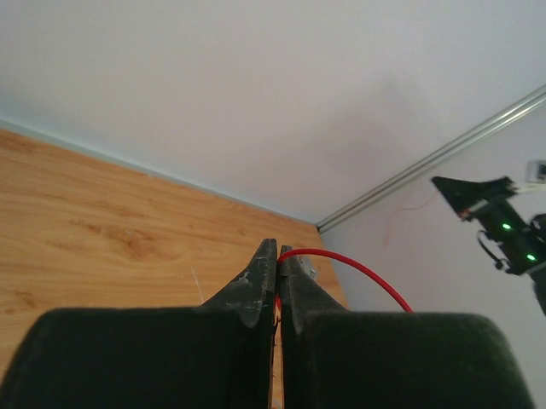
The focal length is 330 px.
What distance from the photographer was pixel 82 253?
44.3cm

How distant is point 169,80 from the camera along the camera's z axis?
500mm

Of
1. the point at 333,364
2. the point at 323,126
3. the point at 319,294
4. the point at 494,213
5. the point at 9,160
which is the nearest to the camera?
the point at 333,364

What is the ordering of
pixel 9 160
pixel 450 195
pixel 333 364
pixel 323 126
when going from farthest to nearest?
1. pixel 323 126
2. pixel 450 195
3. pixel 9 160
4. pixel 333 364

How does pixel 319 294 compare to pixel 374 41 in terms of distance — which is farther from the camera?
pixel 374 41

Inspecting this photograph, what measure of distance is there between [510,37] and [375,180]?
47.2 cm

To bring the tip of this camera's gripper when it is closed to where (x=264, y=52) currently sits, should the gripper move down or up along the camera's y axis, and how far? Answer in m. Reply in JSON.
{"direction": "up", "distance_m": 0.259}

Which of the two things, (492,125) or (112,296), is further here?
(492,125)

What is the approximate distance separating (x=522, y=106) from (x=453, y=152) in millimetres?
198

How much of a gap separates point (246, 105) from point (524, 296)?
2.648 feet

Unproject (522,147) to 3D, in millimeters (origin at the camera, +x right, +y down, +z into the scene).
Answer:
(651, -159, 877)

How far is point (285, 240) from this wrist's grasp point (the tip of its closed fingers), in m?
0.760

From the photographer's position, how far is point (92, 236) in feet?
1.536

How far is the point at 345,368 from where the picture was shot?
0.102ft

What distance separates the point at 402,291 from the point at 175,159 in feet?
2.433

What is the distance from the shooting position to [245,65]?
0.522 m

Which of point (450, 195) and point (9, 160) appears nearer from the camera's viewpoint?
point (9, 160)

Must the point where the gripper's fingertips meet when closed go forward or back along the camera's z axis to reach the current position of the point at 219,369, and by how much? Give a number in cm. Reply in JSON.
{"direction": "back", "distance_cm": 11.3}

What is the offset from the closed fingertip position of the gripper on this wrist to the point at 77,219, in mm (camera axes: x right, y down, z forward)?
(-282, -2, 315)

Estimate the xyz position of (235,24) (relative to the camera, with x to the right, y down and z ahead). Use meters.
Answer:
(-0.060, -0.255, 0.460)

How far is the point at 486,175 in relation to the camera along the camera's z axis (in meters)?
0.914

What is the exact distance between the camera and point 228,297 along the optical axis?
8.4cm

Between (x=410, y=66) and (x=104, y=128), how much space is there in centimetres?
56.8

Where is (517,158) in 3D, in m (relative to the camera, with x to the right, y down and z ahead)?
(0.639, -0.130, 0.880)

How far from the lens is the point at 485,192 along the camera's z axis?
556 mm

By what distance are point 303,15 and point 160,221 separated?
1.324ft

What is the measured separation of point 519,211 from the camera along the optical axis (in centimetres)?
85.3
